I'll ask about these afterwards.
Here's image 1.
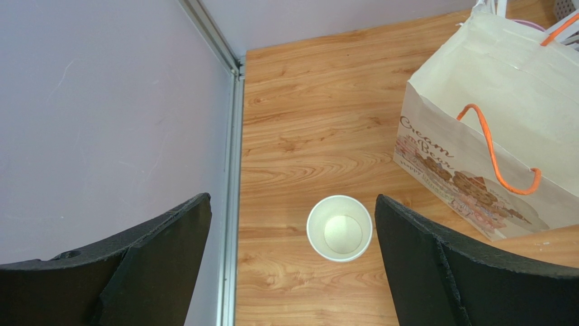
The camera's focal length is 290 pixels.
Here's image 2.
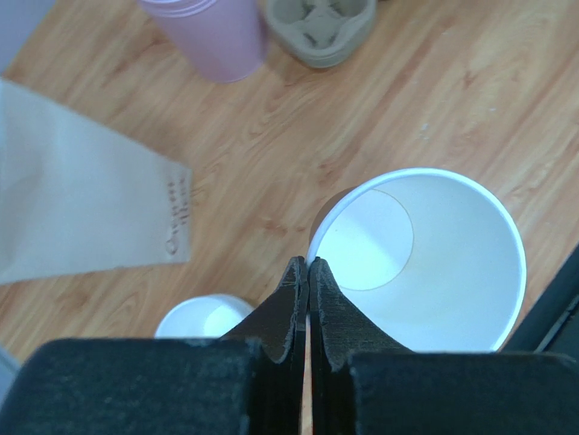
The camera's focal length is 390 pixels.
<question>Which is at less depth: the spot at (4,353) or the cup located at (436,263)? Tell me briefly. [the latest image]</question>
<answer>The cup located at (436,263) sits closer.</answer>
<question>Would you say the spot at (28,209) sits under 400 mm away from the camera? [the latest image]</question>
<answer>Yes</answer>
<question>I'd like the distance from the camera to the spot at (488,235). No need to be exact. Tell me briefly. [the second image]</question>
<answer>Somewhere near 162 mm.</answer>
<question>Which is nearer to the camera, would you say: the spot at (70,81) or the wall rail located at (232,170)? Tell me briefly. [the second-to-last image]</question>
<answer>Looks like the spot at (70,81).</answer>
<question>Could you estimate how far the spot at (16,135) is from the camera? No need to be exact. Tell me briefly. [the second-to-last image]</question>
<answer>That's 275 mm.</answer>
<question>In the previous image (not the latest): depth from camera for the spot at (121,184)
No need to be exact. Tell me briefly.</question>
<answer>I'd estimate 390 mm.</answer>
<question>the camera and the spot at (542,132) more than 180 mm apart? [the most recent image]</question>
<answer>Yes</answer>
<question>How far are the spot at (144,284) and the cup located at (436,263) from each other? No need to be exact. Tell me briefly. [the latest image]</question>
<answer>Straight line: 387 mm.</answer>
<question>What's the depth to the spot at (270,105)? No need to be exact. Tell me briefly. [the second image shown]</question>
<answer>It's roughly 479 mm from the lens.</answer>
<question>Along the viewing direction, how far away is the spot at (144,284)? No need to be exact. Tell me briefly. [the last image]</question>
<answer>Roughly 483 mm from the viewpoint.</answer>
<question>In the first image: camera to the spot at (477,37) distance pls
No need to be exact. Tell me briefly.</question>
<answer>It's 348 mm away.</answer>
